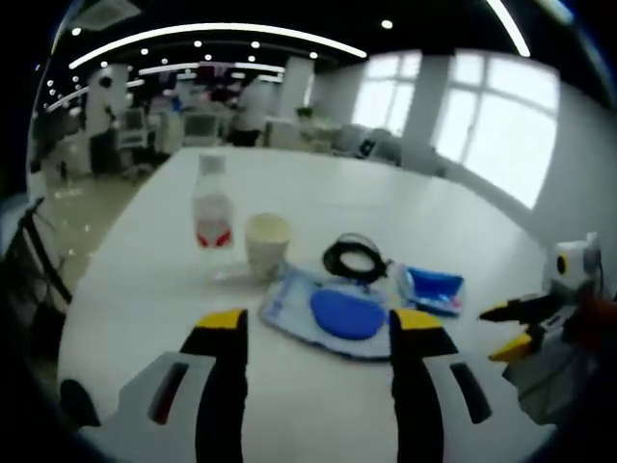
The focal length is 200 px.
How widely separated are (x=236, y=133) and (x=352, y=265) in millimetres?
2533

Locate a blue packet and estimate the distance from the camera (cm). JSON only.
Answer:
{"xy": [431, 289], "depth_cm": 30.5}

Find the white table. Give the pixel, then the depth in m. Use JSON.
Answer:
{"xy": [318, 183], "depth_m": 0.685}

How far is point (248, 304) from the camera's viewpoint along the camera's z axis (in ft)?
0.804

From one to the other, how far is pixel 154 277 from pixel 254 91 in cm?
253.8

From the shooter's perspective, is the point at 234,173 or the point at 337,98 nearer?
the point at 234,173

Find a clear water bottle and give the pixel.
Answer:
(211,217)

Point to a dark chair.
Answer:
(29, 261)

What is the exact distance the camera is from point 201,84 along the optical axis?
203.0 centimetres

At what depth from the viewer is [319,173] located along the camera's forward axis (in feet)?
2.587

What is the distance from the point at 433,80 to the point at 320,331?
11.501 ft

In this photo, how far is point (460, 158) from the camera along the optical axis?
80.82 inches

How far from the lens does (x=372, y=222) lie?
52.1cm

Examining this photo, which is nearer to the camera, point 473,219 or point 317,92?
point 473,219

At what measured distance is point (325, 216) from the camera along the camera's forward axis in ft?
1.623

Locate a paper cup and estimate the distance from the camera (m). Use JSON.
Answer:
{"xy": [268, 241], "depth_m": 0.253}

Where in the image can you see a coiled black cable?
(356, 259)

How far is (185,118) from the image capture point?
5.643 ft

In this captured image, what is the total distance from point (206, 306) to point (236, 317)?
0.172 metres

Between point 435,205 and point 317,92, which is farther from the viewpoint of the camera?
point 317,92

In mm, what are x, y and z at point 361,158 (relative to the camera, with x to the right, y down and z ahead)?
(555, -854, 2433)

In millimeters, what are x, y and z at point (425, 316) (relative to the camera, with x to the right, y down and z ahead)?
(57, 47, 89)

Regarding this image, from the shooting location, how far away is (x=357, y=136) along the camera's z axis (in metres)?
2.513
